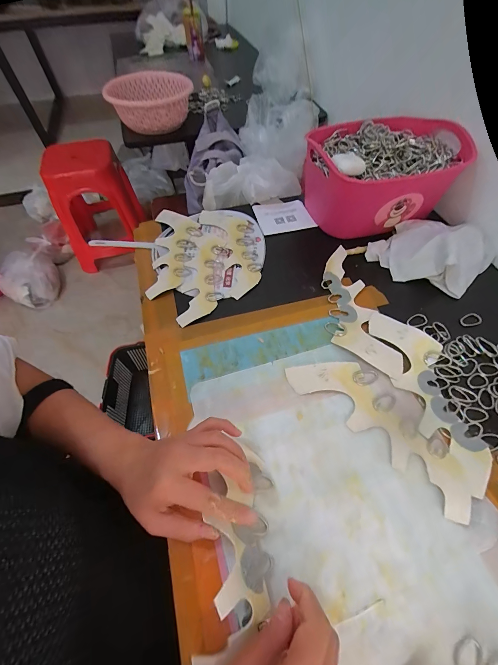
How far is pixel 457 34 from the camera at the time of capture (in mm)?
991

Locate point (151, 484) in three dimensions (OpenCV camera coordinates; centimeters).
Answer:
(-8.6, 13.3, 24.9)

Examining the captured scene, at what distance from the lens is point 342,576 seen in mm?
267

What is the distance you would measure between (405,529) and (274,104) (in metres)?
0.962

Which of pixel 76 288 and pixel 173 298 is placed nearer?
pixel 173 298

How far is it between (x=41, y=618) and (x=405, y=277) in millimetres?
557

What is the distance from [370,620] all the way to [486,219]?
0.612 meters

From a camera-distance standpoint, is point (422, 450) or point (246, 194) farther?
point (246, 194)

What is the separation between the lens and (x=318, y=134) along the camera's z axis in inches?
20.22

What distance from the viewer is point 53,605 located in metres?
0.182

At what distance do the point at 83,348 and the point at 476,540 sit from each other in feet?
4.481

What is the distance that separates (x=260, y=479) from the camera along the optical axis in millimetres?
308

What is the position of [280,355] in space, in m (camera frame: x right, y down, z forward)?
(0.045, 0.032, 0.399)

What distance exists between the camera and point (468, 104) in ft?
3.931

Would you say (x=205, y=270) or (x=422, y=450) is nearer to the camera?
(x=422, y=450)

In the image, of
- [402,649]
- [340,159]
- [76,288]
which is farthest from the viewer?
[76,288]

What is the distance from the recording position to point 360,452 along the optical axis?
1.062 feet

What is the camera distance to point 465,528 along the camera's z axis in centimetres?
28.1

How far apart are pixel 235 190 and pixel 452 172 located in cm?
38.0

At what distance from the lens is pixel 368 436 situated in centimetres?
33.4

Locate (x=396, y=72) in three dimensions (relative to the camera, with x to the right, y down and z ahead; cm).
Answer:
(54.1, -95.1, 104.3)

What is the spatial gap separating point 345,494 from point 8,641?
0.275 m

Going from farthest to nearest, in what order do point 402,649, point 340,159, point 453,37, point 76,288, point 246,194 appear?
point 76,288 > point 453,37 > point 246,194 > point 340,159 > point 402,649
